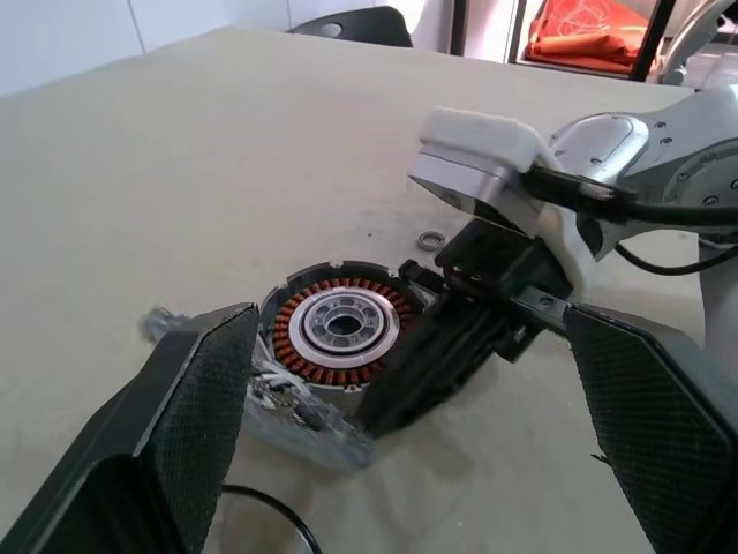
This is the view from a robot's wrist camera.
(1) Can you tell if the motor housing at [339, 328] is more than 40 cm away from the camera?
Solution: no
(2) Can you tell if pixel [474, 315] is more than 10 cm away from the camera?
Solution: yes
(3) Can you tell if pixel [453, 442] is more than 40 cm away from the camera?
Solution: no
(4) Can you tell if pixel [686, 169] is more than 40 cm away from the camera?
Solution: no
(5) Can you tell if pixel [393, 291] is more than 10 cm away from the camera?
Solution: yes
(6) Can you tell if pixel [219, 421] is more than 6 cm away from the camera?
Solution: yes
